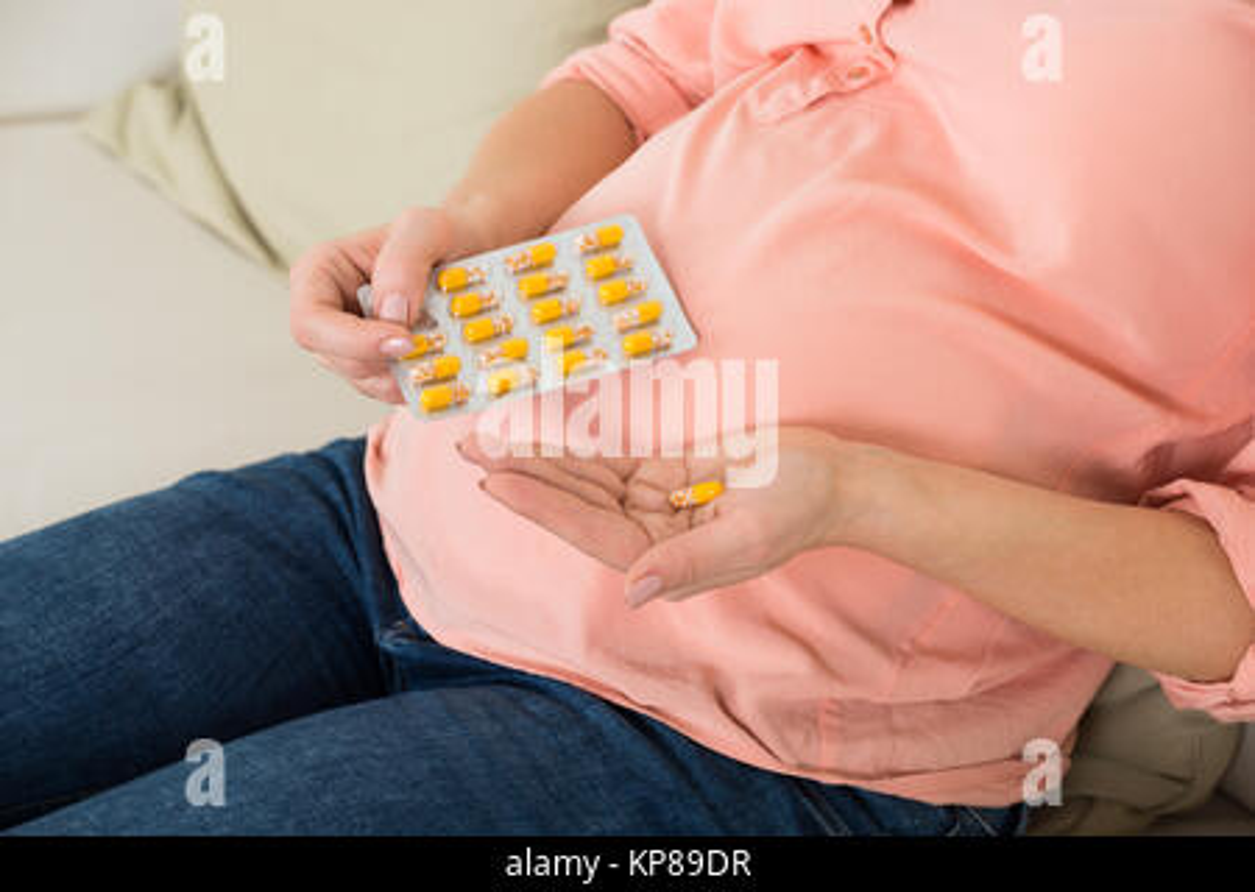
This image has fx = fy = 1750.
How big is the blister pack of pills at (539, 319) along its longest side? Tell me briefly.
Roughly 12.5 cm.

How much distance separates the camera from the blister pack of pills at (539, 319)? Tell me briefly.
It's about 76.3 cm away.

